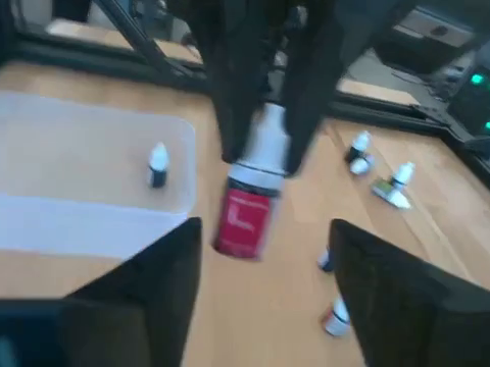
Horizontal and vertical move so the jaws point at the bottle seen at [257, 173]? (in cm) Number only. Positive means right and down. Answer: (-0.4, -2.2)
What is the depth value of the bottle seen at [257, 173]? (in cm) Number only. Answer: 10.2
